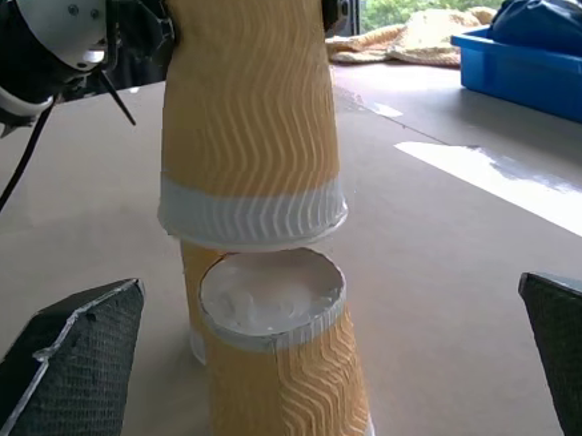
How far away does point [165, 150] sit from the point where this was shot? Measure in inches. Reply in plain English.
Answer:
Close to 7.2 inches.
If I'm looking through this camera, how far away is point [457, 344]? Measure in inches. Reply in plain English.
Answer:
10.2 inches or so.
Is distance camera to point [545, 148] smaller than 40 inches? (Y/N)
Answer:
Y
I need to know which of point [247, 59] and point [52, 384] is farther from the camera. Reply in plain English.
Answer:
Point [247, 59] is further.
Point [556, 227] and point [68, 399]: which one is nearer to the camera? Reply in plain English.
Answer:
point [68, 399]
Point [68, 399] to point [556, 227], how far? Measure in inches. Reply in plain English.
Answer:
13.4 inches
